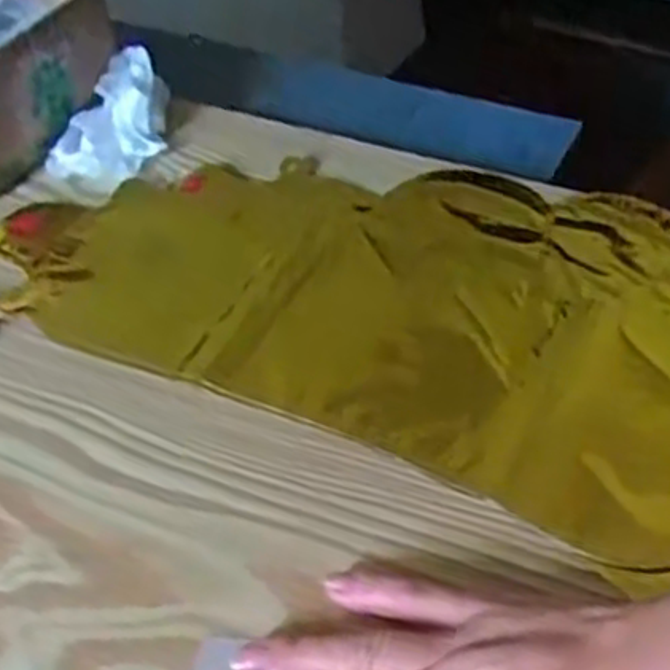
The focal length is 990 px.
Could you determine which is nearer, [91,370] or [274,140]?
[91,370]

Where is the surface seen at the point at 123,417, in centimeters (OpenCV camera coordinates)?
(-8.8, 3.5, 43.7)

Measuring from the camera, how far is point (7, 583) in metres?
0.383

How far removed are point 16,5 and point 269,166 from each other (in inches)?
6.76

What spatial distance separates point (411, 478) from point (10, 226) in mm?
266

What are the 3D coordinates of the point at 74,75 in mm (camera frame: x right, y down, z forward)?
(-149, -151, 602)

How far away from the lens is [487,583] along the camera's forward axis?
35.7 centimetres

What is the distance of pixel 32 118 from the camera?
0.590 m

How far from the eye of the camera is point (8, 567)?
0.387 m

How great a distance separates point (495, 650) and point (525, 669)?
13 mm

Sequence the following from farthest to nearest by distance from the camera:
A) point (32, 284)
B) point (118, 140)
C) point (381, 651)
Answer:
point (118, 140) > point (32, 284) > point (381, 651)

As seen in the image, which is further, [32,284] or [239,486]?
[32,284]

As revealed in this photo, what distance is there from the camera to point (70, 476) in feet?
1.364

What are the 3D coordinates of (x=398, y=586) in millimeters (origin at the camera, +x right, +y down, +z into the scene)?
(23, 88, 346)

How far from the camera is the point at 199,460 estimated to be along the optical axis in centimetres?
41.5

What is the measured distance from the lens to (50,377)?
18.05 inches

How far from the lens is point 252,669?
0.334m

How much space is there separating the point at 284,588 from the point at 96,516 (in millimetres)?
83

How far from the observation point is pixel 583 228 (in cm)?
49.5

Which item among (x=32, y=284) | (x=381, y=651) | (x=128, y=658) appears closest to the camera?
(x=381, y=651)

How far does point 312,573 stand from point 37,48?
36.6 cm

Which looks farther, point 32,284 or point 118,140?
point 118,140

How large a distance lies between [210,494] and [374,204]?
0.197 m
